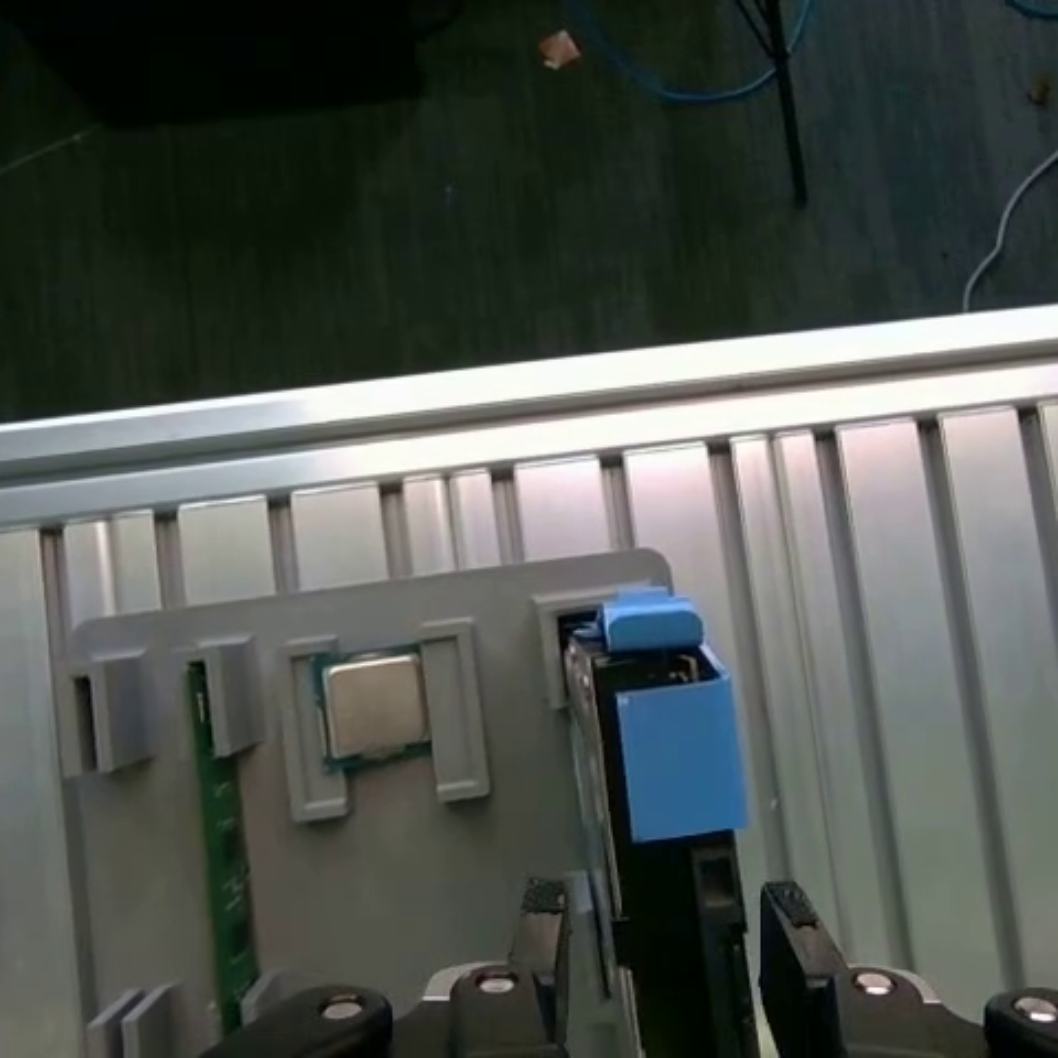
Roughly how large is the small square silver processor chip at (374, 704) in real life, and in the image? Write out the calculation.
Actual span ≈ 3.4 cm
Edges: (369, 654), (380, 757)
Span in the image = √((380 − 369)² + (757 − 654)²) = 104 px
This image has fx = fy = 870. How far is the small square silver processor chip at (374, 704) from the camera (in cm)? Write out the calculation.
Distance = focal length × actual span / span in the image = 870 × 3.4 / 104 = 28.4 cm
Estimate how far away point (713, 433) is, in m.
0.32
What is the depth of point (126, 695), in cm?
28.0
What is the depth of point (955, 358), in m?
0.33
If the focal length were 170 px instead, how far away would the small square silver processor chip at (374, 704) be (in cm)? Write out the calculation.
Distance = focal length × actual span / span in the image = 170 × 3.4 / 104 = 5.6 cm
